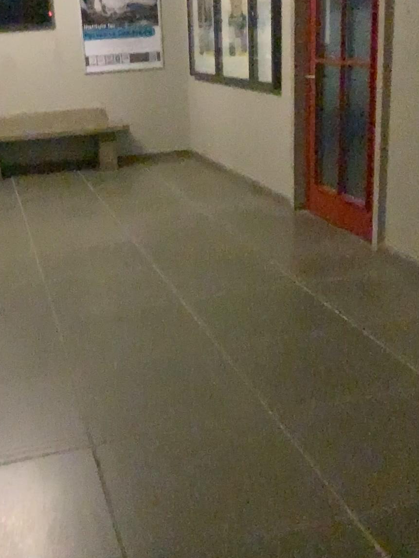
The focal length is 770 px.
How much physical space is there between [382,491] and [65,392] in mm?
1363

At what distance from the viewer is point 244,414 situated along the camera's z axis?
2939 mm

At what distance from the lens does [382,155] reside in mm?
4636

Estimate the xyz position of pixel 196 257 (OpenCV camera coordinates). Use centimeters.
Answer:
(-8, -13, 482)

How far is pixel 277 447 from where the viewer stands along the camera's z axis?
107 inches

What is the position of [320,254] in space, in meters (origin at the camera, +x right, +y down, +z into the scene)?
(0.67, -0.15, 4.74)

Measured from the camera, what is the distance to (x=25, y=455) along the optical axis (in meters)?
2.73

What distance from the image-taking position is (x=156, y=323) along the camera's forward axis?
3.84m

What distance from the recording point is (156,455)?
268 centimetres

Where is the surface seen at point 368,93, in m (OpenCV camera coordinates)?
(0.95, -1.12, 4.73)

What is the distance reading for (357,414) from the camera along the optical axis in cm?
291

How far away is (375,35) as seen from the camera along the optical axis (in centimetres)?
458

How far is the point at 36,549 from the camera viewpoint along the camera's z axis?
2224 mm
